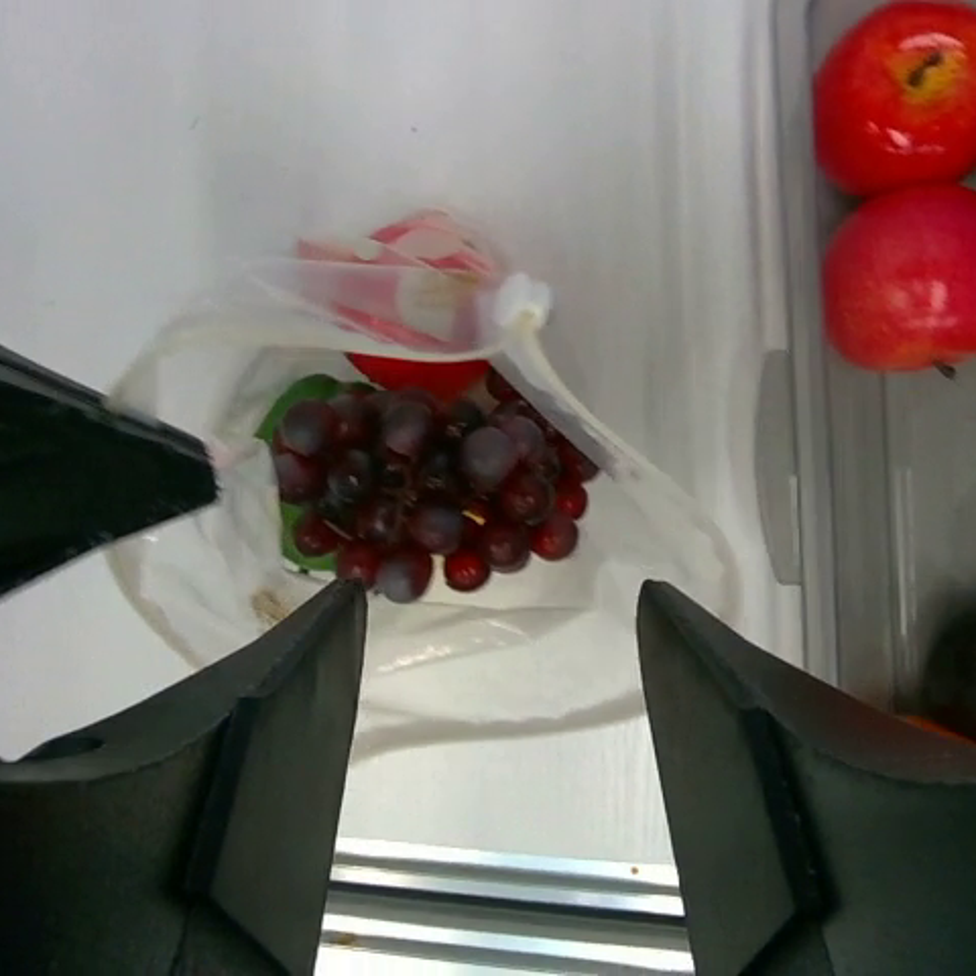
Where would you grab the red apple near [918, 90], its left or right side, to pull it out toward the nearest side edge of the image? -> right
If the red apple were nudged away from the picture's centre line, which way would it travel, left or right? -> right
